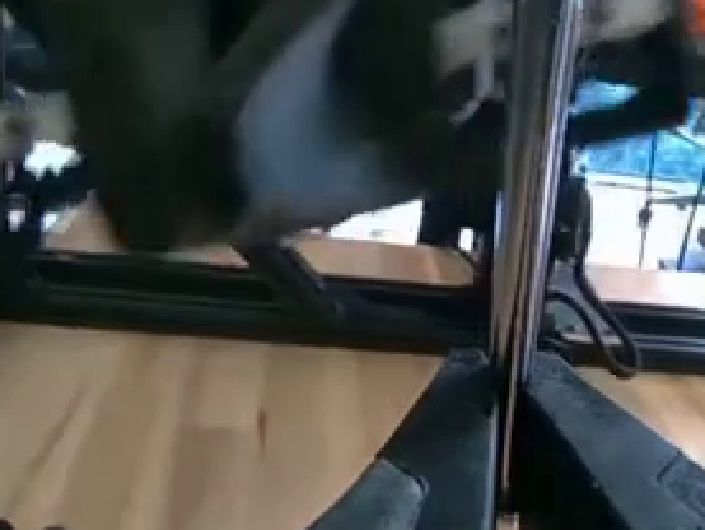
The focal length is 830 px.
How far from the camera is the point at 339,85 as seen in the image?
149 mm

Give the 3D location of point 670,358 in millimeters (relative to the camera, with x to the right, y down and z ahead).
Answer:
(237, 69, 594)

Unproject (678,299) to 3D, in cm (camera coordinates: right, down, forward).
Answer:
(27.7, 2.9, 67.6)

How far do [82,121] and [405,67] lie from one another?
0.060m

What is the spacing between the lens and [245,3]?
0.477 ft

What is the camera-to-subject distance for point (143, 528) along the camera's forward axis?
0.406m

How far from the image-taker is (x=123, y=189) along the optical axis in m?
0.157

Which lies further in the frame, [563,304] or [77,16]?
[563,304]

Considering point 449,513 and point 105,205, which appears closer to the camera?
point 449,513

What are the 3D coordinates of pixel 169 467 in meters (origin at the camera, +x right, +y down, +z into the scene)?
(-0.095, 0.106, 0.447)

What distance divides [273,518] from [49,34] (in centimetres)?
31.8

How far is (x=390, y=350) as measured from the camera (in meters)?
0.578

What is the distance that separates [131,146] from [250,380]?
1.279 feet

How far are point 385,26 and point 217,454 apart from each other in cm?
35.1

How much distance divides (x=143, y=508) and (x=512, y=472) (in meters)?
0.362

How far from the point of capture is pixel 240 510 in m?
0.423

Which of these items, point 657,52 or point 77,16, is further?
point 657,52

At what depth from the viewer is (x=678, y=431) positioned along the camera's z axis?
20.64 inches

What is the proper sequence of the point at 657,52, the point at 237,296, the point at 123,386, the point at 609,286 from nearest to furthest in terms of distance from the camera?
the point at 657,52 → the point at 123,386 → the point at 237,296 → the point at 609,286

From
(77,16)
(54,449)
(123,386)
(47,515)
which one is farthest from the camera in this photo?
(123,386)

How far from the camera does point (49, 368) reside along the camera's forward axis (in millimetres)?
518

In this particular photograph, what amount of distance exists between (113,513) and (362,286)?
0.858 ft

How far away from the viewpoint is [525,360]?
0.097 metres
